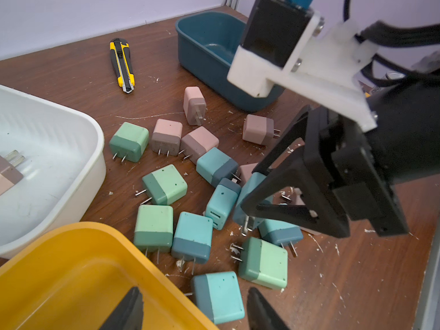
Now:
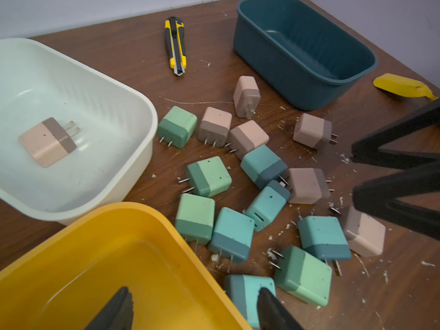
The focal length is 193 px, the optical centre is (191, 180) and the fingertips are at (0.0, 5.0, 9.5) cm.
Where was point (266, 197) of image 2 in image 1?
[218, 194]
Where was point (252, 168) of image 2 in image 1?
[206, 170]
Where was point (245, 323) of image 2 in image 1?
[210, 323]
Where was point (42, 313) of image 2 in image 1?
out of view
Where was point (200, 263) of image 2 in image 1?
[161, 274]
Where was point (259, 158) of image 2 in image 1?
[211, 160]
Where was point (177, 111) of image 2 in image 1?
[128, 126]
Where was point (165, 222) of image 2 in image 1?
[119, 237]
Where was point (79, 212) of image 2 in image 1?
[23, 242]
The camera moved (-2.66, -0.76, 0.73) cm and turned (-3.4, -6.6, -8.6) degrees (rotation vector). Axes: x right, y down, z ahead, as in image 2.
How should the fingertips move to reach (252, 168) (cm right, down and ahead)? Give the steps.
Match in image 1: (206, 170)
Lens distortion: small
With the camera's turn undone = (206, 170) rotated by (3.4, 6.6, 8.6) degrees = (231, 162)
Shift in x = 231 - 252 = -21 px
Pixels from centre = 231 - 191 = 40 px
Depth = (focal length · move right - pixels from centre · move ahead) / shift = (193 · (-2.66) - 40 · 0.73) / (-21) = (-513.38 - 29.2) / (-21) = -542.58 / (-21) = 25.8 cm
Right of the camera = (x - centre x) · depth / focal length = (252 - 191) · 25.8 / 193 = 8.2 cm
Down from the camera = (y - centre y) · depth / focal length = (168 - 180) · 25.8 / 193 = -1.6 cm
From the fingertips = (right, down, depth) - fingertips = (8.2, -1.6, 25.8) - (0.0, 5.0, 9.5) = (8.2, -6.6, 16.3) cm
Between the fingers? no
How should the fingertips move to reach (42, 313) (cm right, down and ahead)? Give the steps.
Match in image 1: out of view, so can't triangulate
Estimated depth ≈ 17.5 cm
Right of the camera ≈ -13.6 cm
Down from the camera ≈ 11.2 cm
From the fingertips = (right, down, depth) - fingertips = (-13.6, 11.2, 17.5) - (0.0, 5.0, 9.5) = (-13.6, 6.2, 8.0) cm
Between the fingers? no
